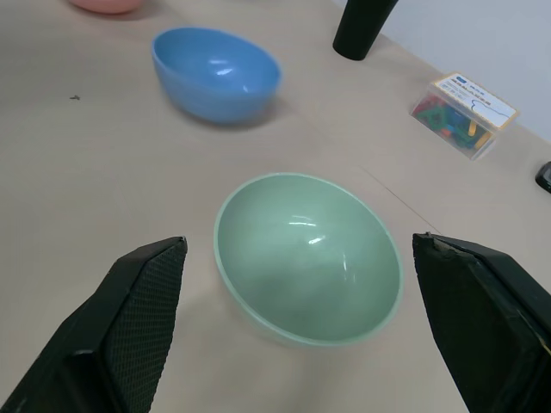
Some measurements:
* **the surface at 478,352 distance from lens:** 0.07m.
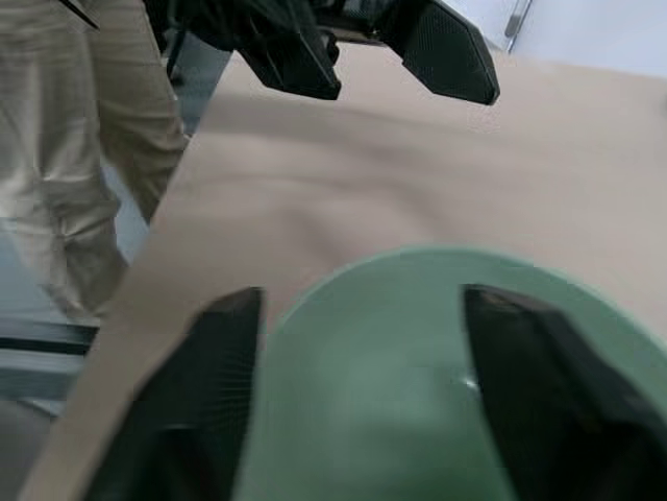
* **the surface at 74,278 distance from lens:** 0.89m.
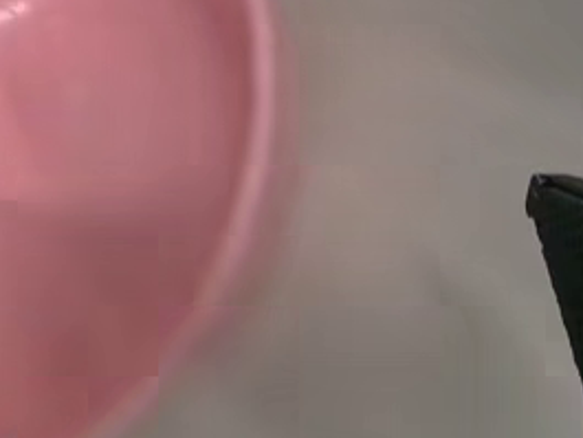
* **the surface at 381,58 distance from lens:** 0.19m.
